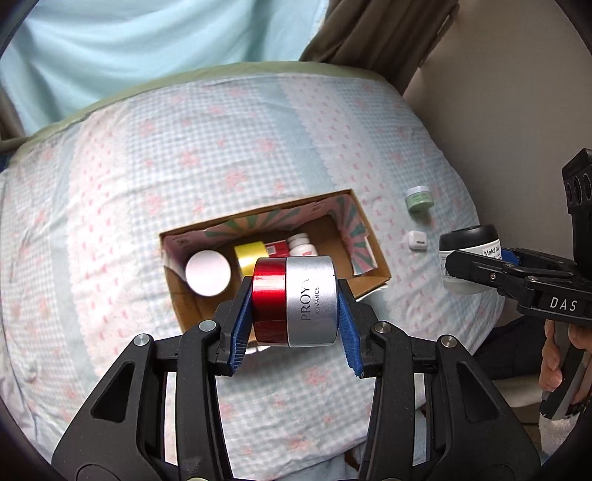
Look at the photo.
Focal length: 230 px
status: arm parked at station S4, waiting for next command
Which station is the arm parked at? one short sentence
The arm is parked at station S4.
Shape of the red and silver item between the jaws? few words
short cylinder
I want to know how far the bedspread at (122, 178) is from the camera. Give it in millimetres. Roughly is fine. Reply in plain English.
Seen from the camera, the bedspread at (122, 178) lies at a depth of 370 mm.
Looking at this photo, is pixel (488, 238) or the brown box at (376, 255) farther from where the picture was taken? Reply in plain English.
Ranking pixel (488, 238) and the brown box at (376, 255) by depth, the farther comes out as the brown box at (376, 255).
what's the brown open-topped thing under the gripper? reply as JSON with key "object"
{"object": "cardboard box"}
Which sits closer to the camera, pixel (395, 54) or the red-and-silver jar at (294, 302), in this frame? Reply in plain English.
Of pixel (395, 54) and the red-and-silver jar at (294, 302), the shallower in depth is the red-and-silver jar at (294, 302).
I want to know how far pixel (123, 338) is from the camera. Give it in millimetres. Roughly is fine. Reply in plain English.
Pixel (123, 338) sits 280 mm from the camera.
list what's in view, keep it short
bedspread, cardboard box, jars, bottles, grippers, hand, curtains
